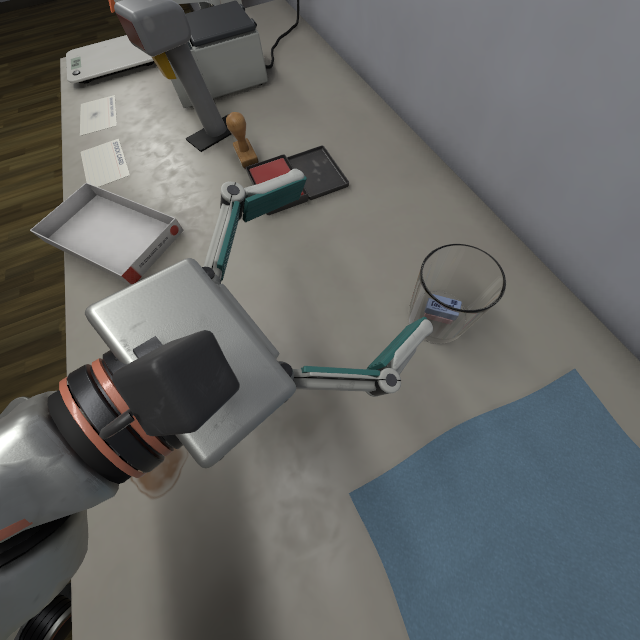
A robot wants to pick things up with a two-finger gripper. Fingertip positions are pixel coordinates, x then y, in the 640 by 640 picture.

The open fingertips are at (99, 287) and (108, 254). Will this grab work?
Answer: Yes

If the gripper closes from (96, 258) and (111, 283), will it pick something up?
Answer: No

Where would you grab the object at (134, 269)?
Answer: [[125, 217], [138, 199]]

